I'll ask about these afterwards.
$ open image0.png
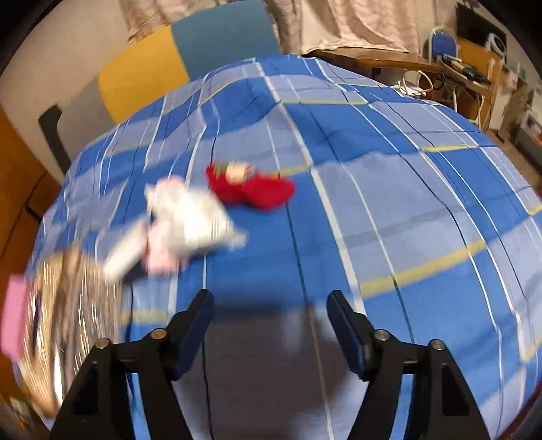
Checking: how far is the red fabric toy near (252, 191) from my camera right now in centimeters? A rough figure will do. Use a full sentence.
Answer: The distance from the camera to the red fabric toy near (252, 191) is 21 cm.
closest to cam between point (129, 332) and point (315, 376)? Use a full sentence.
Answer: Of point (129, 332) and point (315, 376), nearest the camera position is point (315, 376).
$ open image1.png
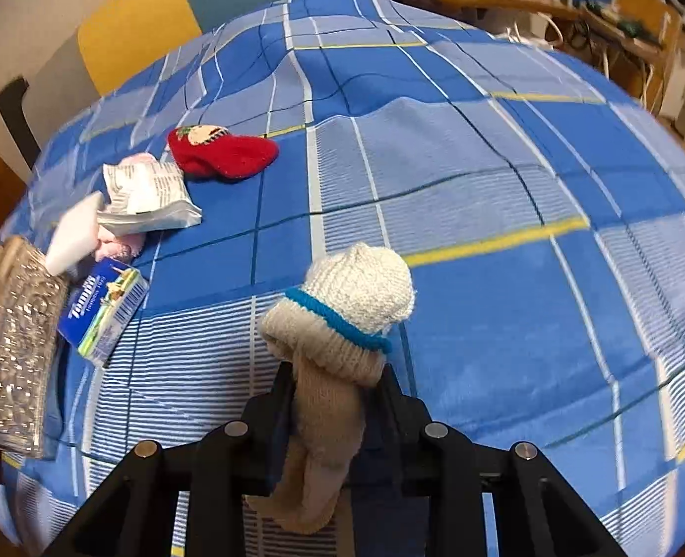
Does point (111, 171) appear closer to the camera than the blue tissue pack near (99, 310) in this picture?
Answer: nope
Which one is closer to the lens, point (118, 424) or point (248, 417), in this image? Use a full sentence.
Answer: Between point (118, 424) and point (248, 417), the lens is nearest to point (248, 417).
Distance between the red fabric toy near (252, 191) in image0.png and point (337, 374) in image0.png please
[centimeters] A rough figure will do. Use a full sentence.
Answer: Point (337, 374) in image0.png lies at a distance from the red fabric toy near (252, 191) in image0.png of about 18 cm.
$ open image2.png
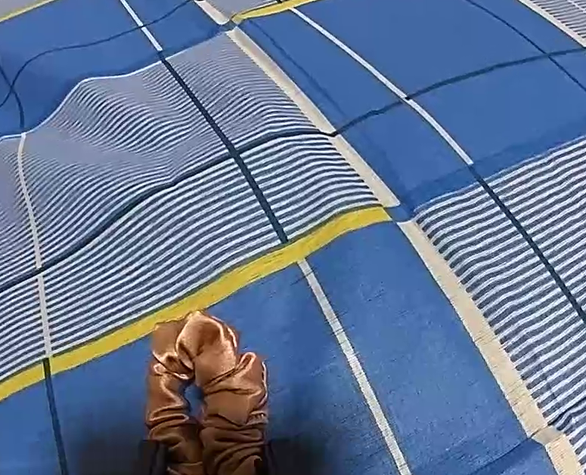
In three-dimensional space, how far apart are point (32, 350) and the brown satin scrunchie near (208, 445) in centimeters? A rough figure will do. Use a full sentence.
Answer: The real-world distance between point (32, 350) and the brown satin scrunchie near (208, 445) is approximately 9 cm.
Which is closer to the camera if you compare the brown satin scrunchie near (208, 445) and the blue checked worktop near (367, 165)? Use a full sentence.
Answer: Between the brown satin scrunchie near (208, 445) and the blue checked worktop near (367, 165), the one more in the foreground is the brown satin scrunchie.
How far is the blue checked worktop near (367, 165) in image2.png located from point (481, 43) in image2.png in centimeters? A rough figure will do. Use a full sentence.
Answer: The segment joining the blue checked worktop near (367, 165) in image2.png and point (481, 43) in image2.png has a length of 11 cm.
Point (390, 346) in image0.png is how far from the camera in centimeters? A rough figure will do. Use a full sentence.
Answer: The range from the camera to point (390, 346) in image0.png is 6 cm.
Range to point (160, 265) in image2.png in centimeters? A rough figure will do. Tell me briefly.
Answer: The depth of point (160, 265) in image2.png is 16 cm.
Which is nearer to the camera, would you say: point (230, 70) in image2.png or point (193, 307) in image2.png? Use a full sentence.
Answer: Between point (230, 70) in image2.png and point (193, 307) in image2.png, the one closer to the camera is point (193, 307) in image2.png.
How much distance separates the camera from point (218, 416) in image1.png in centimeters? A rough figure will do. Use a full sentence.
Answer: Looking through the camera, point (218, 416) in image1.png is about 14 cm away.
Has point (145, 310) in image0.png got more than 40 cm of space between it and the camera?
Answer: nope
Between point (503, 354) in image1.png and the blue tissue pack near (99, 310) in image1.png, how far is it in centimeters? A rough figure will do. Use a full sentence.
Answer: The blue tissue pack near (99, 310) in image1.png and point (503, 354) in image1.png are 24 cm apart.
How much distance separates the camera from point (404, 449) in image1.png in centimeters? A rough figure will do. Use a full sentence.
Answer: Point (404, 449) in image1.png appears at a camera distance of 7 cm.
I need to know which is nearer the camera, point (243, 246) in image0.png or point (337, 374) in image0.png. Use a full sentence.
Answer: Of point (243, 246) in image0.png and point (337, 374) in image0.png, the camera is closer to point (337, 374) in image0.png.
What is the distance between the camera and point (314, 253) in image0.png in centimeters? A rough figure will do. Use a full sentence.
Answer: The range from the camera to point (314, 253) in image0.png is 18 cm.
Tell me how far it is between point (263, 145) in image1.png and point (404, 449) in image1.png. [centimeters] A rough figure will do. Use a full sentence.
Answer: Point (404, 449) in image1.png lies at a distance from point (263, 145) in image1.png of about 23 cm.
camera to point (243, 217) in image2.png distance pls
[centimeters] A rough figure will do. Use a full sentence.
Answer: Seen from the camera, point (243, 217) in image2.png lies at a depth of 16 cm.
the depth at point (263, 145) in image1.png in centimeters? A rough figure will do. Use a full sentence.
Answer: Relative to the camera, point (263, 145) in image1.png sits at a depth of 22 cm.
